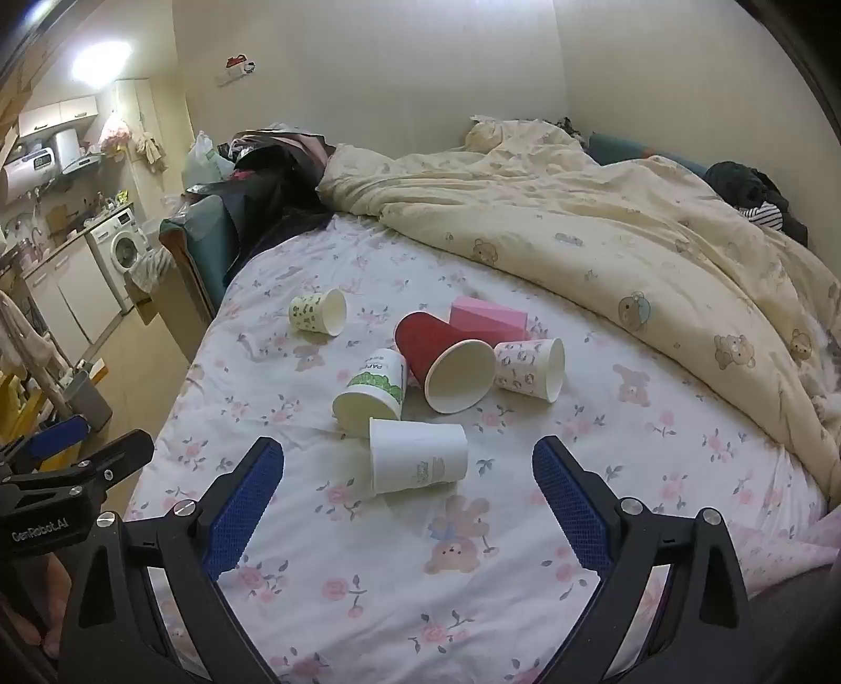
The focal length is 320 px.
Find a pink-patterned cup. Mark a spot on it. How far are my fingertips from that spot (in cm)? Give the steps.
Where the fingertips would meet: at (410, 438), depth ≈ 12.9 cm
Pink-patterned cup: at (529, 368), depth ≈ 31.7 cm
Ahead = object depth − fingertip depth = 31.7 − 12.9 = 18.8 cm
Right of the fingertips ≈ 12.4 cm
Down from the fingertips ≈ -1.8 cm
Total distance = √(ahead² + right² + down²) = √(18.8² + 12.4² + (-1.8)²) = 22.6 cm
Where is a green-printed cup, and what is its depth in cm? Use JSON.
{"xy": [371, 391], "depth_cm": 30.3}
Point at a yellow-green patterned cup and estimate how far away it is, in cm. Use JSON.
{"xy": [318, 312], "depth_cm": 44.5}
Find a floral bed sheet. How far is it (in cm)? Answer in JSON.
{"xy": [368, 569], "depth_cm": 22.4}
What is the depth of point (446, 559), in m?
0.222
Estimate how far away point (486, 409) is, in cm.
34.7
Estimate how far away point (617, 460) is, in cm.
25.6
